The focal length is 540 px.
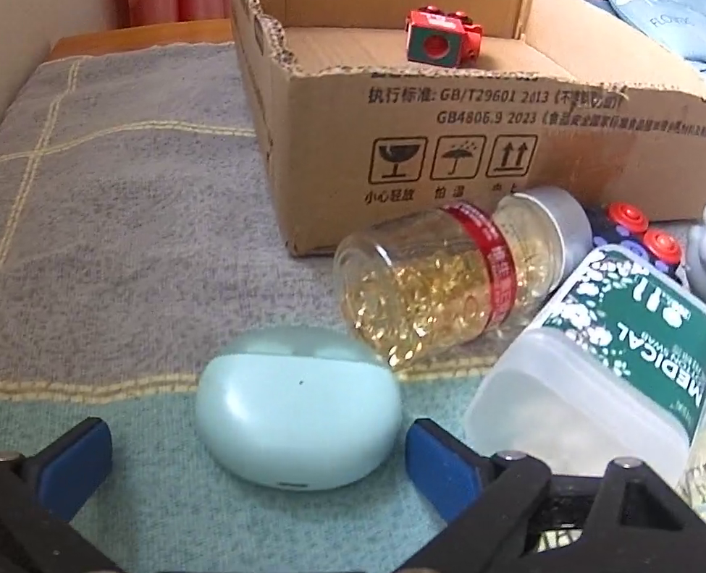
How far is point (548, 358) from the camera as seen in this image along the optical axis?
0.14 metres

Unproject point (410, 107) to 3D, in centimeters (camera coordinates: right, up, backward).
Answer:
(2.0, 5.9, -17.1)

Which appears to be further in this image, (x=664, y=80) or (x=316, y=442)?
(x=664, y=80)

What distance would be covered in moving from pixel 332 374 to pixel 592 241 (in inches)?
4.47

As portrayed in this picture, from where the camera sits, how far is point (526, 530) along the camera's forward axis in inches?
3.20

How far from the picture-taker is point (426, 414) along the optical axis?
16.9 cm

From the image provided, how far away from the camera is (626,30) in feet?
0.98

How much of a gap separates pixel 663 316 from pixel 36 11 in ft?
1.49

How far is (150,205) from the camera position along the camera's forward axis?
220 mm

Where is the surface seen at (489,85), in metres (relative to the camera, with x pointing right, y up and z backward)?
(0.048, 0.068, -0.173)

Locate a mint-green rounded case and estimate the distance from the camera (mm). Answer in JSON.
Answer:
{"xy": [300, 413], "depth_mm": 138}

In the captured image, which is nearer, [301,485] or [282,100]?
[301,485]

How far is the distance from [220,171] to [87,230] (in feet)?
0.22

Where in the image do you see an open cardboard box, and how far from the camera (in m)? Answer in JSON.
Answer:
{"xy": [484, 123], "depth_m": 0.184}

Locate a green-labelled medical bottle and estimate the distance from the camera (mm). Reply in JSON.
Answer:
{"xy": [607, 370], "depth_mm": 135}

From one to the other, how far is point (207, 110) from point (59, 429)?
0.20m

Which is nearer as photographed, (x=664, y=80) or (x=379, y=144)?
(x=379, y=144)

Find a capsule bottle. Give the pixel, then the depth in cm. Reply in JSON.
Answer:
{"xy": [448, 276], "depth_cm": 15.9}

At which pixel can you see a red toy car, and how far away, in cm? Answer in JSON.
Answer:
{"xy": [440, 37], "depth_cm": 32.3}

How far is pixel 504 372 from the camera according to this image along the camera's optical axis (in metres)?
0.14

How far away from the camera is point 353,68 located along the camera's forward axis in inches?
6.22

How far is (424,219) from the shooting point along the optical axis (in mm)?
167
